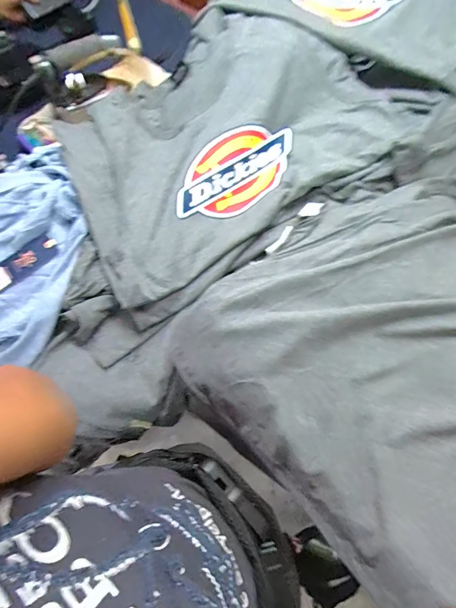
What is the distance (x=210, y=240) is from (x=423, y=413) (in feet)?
1.286

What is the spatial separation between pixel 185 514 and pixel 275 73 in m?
0.680

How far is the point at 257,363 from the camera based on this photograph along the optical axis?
0.442 m

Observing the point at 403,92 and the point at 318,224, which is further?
the point at 403,92

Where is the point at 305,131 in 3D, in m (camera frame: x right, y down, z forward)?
(0.137, -0.306, 0.610)

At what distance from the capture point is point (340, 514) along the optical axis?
0.416 m

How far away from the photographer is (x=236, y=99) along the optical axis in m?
0.607

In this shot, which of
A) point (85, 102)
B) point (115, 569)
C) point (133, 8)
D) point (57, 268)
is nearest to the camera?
point (115, 569)

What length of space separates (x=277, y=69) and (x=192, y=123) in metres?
0.173

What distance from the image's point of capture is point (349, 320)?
0.452 metres

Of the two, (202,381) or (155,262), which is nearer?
(202,381)

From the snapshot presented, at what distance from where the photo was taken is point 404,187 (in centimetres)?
55.5

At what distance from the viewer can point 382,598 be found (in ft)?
1.307

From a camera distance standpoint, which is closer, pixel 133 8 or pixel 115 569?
pixel 115 569

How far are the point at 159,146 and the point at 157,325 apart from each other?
0.358m

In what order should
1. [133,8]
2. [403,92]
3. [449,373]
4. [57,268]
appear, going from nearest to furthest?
1. [449,373]
2. [57,268]
3. [403,92]
4. [133,8]

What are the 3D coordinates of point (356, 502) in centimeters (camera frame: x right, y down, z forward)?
(15.2, 23.6, 41.0)

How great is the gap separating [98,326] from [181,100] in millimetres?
485

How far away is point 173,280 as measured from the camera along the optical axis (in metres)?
0.550

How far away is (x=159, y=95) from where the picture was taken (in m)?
0.728

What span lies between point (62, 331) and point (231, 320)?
279 mm

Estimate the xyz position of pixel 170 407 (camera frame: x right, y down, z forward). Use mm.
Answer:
(-93, 164, 541)

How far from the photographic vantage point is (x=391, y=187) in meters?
0.567
